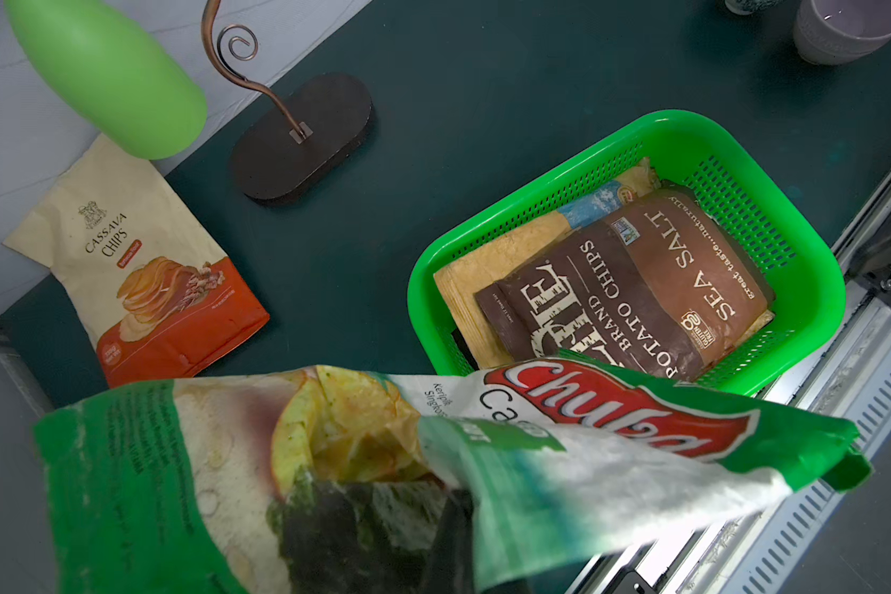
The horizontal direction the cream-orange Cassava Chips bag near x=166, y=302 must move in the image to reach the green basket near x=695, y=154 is right.
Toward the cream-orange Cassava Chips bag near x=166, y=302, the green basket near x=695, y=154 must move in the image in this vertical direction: down.
